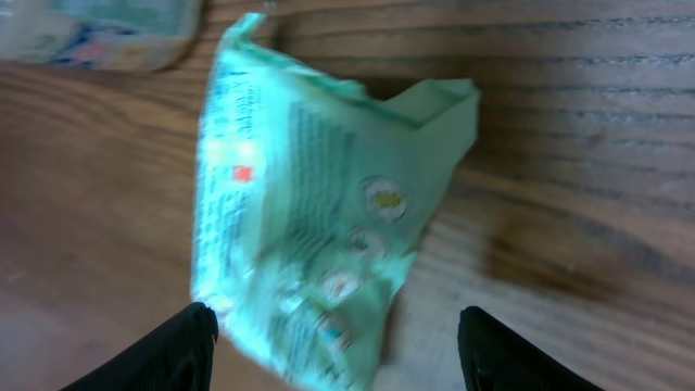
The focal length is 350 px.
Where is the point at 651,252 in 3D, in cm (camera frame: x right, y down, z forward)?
(8.0, 1.5, 9.1)

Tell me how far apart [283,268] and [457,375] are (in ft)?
0.236

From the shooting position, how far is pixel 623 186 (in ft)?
0.296

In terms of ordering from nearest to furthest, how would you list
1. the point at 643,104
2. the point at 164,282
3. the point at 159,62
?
the point at 643,104, the point at 159,62, the point at 164,282

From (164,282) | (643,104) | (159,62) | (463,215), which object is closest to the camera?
(643,104)

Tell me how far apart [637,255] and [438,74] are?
0.073 m

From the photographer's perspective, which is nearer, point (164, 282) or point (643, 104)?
point (643, 104)

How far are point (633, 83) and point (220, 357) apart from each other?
19.3cm

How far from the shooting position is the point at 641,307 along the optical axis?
3.73 inches

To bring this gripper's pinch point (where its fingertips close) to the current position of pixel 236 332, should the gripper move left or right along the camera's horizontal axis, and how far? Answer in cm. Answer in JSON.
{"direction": "left", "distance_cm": 3.8}

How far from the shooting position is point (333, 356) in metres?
0.110

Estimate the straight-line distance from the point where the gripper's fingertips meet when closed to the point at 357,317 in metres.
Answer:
0.015

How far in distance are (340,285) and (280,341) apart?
0.105 feet

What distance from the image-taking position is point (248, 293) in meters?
0.115

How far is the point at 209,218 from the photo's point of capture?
0.110 metres

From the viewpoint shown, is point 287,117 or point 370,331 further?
point 370,331

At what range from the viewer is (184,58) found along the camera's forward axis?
0.463 ft

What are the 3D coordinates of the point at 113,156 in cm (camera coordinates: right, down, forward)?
(-11.5, -1.8, 17.4)

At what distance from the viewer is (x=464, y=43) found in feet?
0.323

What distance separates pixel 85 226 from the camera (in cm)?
19.8

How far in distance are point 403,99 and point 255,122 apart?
1.53 inches

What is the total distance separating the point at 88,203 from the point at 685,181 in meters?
0.248

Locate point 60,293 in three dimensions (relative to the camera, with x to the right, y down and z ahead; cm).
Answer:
(-18.6, 6.5, 22.9)

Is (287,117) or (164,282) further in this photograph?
(164,282)

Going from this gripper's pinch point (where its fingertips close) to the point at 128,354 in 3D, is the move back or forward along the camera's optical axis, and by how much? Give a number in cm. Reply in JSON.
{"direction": "back", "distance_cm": 2.9}

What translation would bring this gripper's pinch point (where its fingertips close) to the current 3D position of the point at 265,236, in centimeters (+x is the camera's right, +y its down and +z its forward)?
(-2.4, -2.2, 1.2)

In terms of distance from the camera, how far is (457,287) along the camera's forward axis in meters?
0.115
